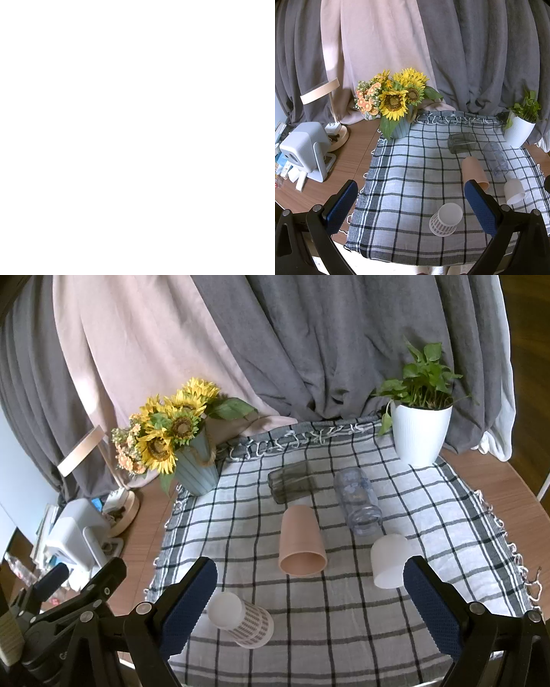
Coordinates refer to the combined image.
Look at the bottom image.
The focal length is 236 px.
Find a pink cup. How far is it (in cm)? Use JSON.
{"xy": [301, 541], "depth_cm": 34.8}
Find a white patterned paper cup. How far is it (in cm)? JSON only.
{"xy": [241, 619], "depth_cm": 25.2}
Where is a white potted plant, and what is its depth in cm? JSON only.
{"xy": [422, 432], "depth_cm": 43.4}
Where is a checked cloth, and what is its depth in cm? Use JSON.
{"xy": [333, 611], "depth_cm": 32.1}
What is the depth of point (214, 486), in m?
0.589
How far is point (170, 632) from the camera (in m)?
0.061
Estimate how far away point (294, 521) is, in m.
0.384
